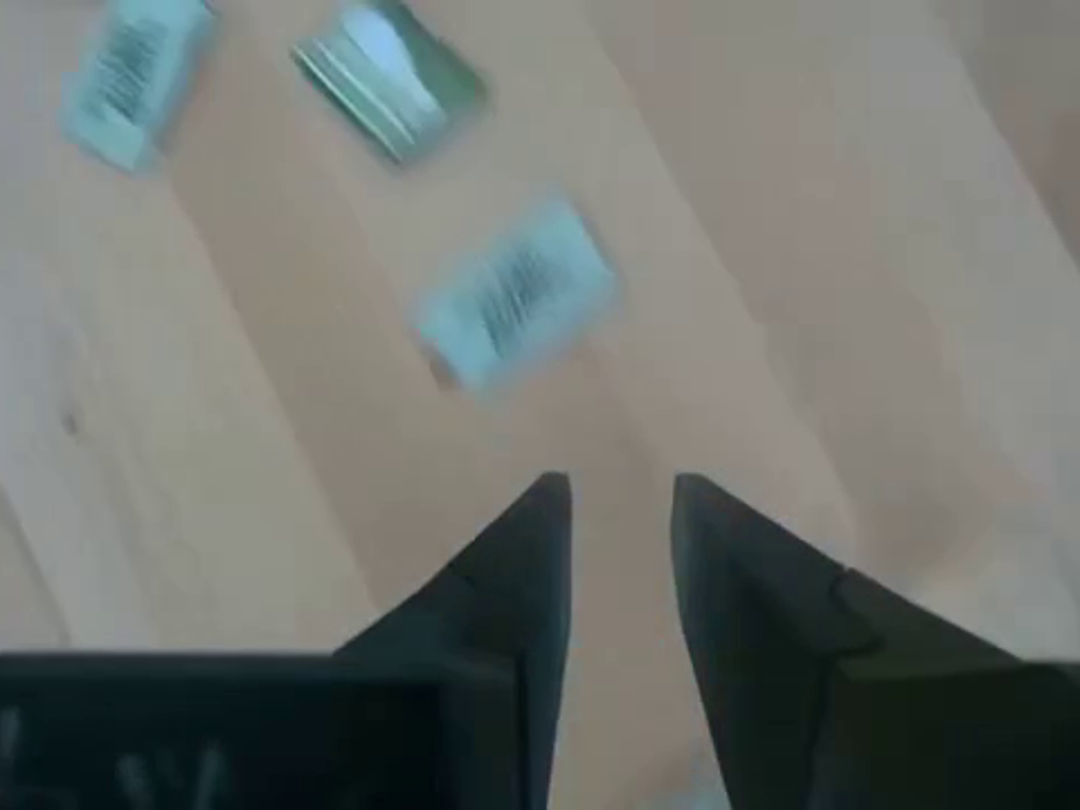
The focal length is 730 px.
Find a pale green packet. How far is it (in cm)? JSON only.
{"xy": [138, 64], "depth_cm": 23.5}
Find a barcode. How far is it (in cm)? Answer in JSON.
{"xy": [525, 284], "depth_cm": 22.4}
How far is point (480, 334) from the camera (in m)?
0.224
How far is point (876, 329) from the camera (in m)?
0.217
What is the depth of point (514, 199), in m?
0.226
